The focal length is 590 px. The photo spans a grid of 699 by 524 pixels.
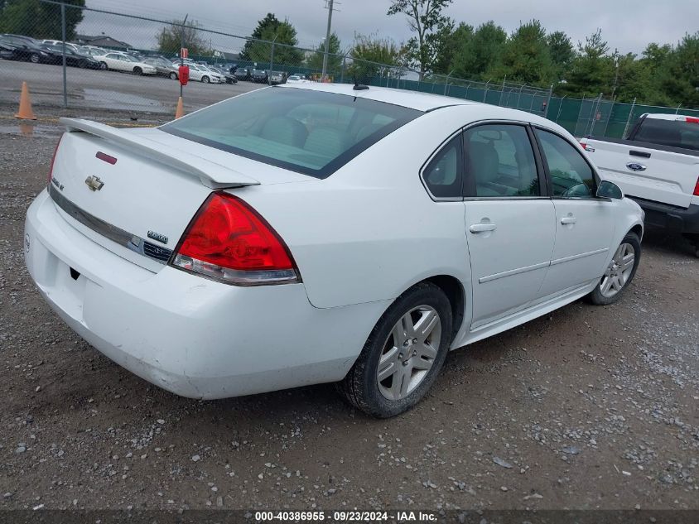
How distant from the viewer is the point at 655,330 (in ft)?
15.5

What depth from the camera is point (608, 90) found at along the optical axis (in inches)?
1883

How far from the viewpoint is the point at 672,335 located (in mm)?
4655

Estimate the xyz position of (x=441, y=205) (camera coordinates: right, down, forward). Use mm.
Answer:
(438, -270, 2828)

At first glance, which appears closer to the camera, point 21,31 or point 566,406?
point 566,406

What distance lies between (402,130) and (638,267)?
484 centimetres

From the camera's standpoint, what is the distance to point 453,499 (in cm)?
248

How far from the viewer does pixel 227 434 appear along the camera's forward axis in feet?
8.84

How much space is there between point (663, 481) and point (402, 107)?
2226 mm

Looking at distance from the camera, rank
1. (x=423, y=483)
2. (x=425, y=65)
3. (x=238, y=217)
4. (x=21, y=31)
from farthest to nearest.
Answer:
(x=425, y=65), (x=21, y=31), (x=423, y=483), (x=238, y=217)

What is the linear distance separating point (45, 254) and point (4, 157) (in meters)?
6.00

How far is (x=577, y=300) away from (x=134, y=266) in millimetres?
4031

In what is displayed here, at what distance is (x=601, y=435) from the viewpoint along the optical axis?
309 cm

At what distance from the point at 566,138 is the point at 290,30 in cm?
6621

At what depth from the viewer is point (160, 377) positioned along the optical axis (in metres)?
2.20

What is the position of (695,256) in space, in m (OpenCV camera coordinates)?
(4.36, -0.07, 7.44)

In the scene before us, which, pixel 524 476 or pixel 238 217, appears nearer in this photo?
pixel 238 217

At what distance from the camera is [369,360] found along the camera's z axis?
2664 millimetres

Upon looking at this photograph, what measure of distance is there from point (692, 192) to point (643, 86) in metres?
42.9

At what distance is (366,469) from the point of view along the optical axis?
2590 millimetres

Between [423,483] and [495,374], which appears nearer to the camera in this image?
[423,483]

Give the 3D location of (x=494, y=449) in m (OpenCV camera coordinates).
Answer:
(0.70, 0.91, 2.85)

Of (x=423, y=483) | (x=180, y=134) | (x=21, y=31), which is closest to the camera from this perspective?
(x=423, y=483)
